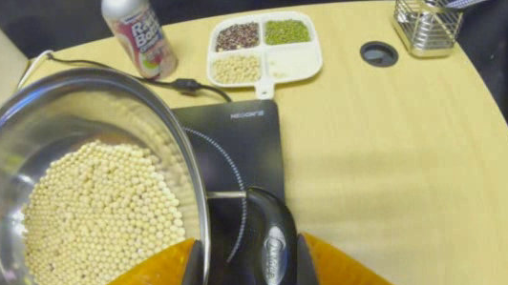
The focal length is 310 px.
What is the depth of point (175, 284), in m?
0.102
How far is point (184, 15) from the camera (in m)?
0.637
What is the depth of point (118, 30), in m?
0.366
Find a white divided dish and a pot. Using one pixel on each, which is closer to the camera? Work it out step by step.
White divided dish: pixel (291, 60), depth ≈ 39.0 cm
Pot: pixel (83, 106), depth ≈ 24.1 cm
Comparison: 24.1 < 39.0
Answer: pot
